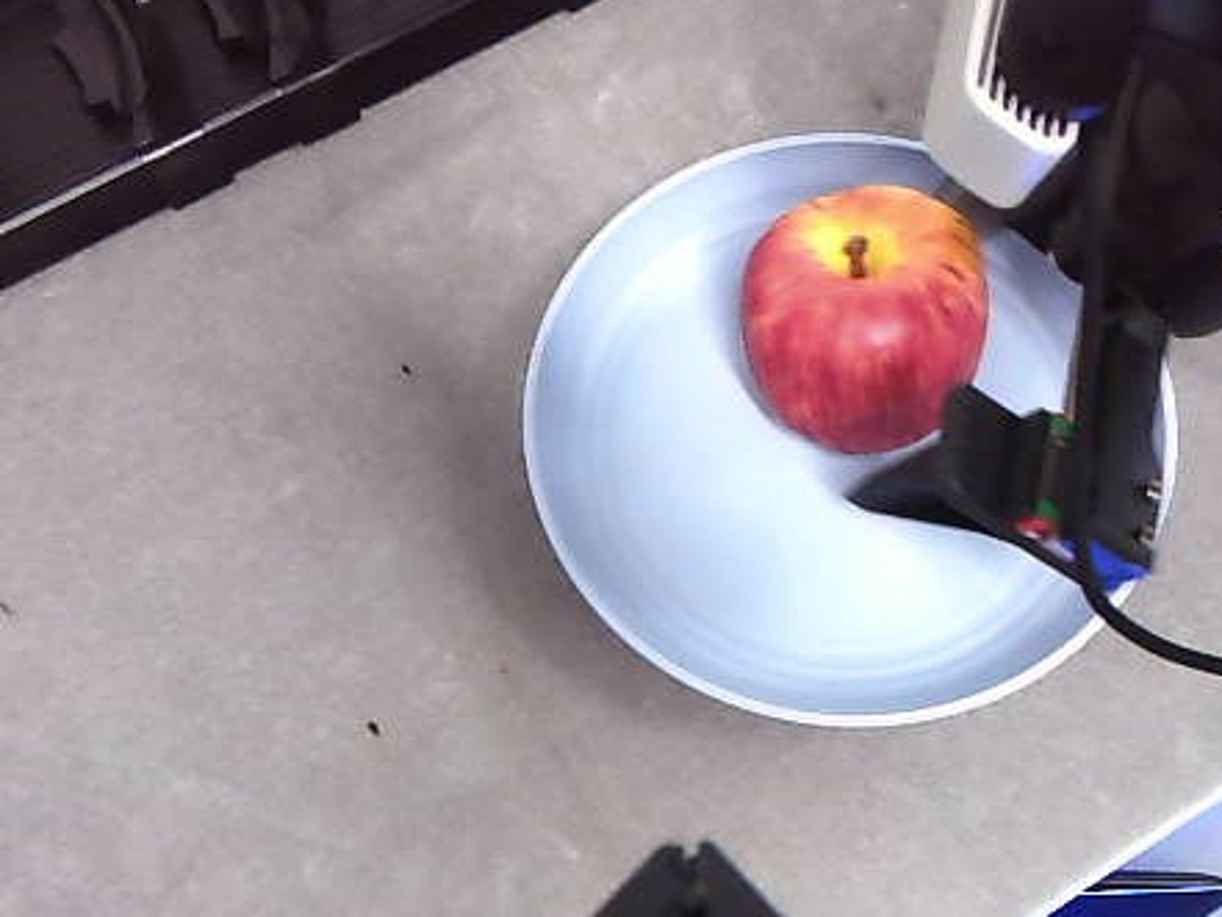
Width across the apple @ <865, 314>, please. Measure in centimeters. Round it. 8 cm.
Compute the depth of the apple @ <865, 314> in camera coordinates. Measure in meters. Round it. 0.37 m.
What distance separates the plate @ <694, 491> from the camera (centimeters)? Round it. 40 cm.
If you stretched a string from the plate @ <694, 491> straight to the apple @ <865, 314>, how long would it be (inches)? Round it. 3 in.
